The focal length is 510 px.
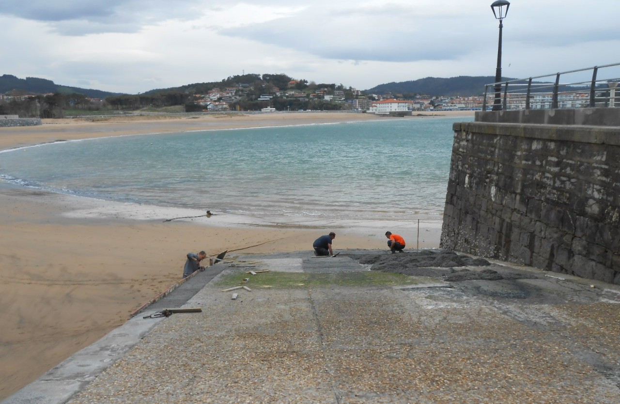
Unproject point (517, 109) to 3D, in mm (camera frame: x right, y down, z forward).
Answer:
(4163, -1851, 10312)

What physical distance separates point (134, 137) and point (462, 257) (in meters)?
69.9

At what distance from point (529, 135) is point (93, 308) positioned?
27.7 feet

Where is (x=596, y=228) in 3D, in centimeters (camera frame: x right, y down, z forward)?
(398, 37, 715)

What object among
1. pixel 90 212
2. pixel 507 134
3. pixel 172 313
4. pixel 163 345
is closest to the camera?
pixel 163 345

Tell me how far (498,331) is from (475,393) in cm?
146

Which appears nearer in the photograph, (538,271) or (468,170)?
(538,271)

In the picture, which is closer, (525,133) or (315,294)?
(315,294)

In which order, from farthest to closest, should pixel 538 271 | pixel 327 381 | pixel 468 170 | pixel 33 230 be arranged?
pixel 33 230
pixel 468 170
pixel 538 271
pixel 327 381

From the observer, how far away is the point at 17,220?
715 inches

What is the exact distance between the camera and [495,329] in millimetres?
5547

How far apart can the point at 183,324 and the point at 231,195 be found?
1938 centimetres

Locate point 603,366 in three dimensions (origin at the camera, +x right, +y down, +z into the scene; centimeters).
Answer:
(262, 147, 458)

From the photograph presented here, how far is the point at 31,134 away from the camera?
6825 cm

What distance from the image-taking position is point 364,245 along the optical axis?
1497 cm

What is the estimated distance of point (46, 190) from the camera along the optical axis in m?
26.6

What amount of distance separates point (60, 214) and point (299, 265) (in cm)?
1335

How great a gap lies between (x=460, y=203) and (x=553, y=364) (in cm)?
794

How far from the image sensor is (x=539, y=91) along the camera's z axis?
1152cm

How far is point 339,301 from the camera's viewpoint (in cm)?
688

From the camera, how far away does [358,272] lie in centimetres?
877

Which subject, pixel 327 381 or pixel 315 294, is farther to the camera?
pixel 315 294

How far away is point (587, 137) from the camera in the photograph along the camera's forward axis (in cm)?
733
